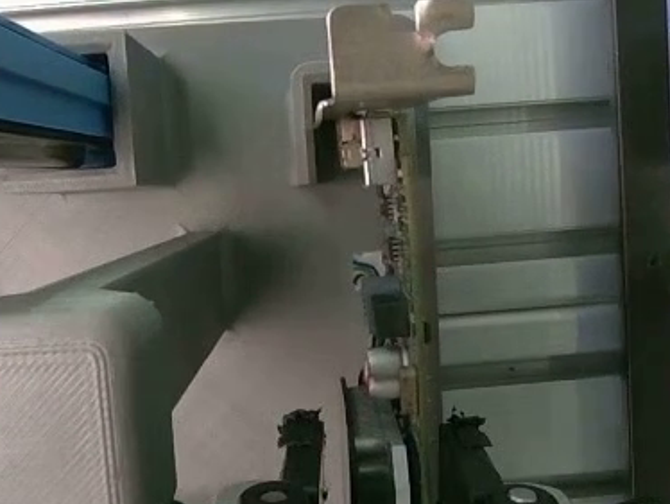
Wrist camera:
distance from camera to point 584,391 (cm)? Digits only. 22.6
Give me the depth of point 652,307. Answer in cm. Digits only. 20.7
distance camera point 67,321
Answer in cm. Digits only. 7.7
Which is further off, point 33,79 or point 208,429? point 208,429
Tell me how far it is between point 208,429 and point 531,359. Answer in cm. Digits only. 10.4
